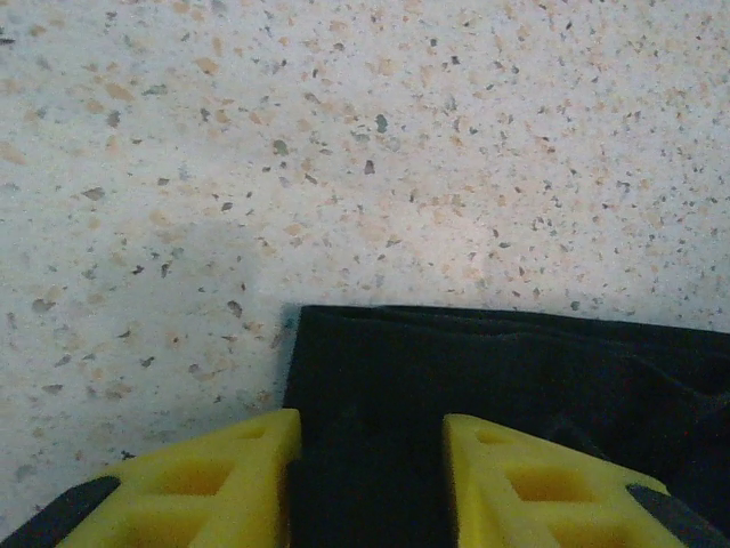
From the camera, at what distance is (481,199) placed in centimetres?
12.2

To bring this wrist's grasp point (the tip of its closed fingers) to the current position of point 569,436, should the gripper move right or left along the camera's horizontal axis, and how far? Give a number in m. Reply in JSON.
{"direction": "right", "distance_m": 0.047}

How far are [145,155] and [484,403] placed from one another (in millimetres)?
92

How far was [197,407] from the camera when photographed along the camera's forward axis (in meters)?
0.09

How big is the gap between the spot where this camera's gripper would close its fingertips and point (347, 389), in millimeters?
11

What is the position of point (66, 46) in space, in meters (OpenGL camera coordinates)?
(-0.059, 0.045, -0.086)

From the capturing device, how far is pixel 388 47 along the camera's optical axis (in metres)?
0.11

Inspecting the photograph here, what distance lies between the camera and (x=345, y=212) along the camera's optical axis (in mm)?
107

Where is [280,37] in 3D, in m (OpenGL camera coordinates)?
(-0.020, 0.055, -0.102)

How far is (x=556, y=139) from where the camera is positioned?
13.2cm

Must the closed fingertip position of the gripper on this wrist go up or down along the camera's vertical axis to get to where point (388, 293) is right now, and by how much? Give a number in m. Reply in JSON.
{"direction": "up", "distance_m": 0.029}

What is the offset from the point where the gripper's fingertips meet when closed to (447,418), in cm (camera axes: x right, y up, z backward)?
(1.5, 0.5, 0.4)

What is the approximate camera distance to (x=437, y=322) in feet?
0.35

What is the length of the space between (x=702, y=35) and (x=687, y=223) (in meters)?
0.07

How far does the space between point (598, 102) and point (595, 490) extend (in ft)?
0.40

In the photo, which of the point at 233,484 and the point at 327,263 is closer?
the point at 233,484

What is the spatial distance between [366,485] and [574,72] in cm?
13.1

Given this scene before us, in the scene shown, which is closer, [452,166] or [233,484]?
[233,484]

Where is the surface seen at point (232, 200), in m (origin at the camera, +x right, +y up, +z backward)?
(-0.029, 0.016, -0.097)

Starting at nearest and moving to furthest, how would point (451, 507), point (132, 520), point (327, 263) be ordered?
1. point (132, 520)
2. point (451, 507)
3. point (327, 263)

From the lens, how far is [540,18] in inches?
5.15

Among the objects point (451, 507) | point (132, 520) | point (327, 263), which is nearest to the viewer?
point (132, 520)

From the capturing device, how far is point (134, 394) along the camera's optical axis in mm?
89

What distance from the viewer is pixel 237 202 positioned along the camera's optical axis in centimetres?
9.8

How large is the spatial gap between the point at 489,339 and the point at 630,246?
2.86 inches

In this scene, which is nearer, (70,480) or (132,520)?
(132,520)

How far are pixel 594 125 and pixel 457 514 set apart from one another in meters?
0.12
